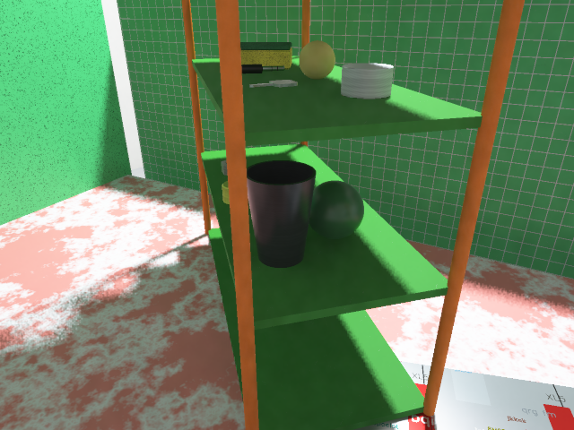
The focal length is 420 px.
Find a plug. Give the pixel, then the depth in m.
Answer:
[259, 69], 0.545 m

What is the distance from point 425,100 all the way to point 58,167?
2.923 ft

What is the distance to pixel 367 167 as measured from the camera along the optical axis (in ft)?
2.93

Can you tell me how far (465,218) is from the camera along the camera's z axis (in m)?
0.36

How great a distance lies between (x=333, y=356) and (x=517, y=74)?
55.0 centimetres

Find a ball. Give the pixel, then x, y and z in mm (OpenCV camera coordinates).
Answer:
(335, 210), at (52, -5, 445)

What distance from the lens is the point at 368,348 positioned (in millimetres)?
554

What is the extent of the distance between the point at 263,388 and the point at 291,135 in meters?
0.33

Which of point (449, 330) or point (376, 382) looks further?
point (376, 382)

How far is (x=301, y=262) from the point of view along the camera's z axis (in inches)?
17.31

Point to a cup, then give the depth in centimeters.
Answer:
[281,210], 39.4 centimeters

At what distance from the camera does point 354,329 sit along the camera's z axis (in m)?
0.59

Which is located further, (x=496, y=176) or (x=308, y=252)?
(x=496, y=176)

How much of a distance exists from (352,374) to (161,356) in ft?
0.82

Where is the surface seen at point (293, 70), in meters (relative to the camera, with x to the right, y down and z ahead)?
(0.009, -0.199, 0.579)

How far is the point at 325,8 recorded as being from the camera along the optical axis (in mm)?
808

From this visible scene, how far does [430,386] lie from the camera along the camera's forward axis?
17.88 inches

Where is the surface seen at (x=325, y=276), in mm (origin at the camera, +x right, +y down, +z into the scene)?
(38, 61, 418)

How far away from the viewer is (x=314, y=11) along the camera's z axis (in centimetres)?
82.0

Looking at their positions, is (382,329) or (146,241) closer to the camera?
(382,329)
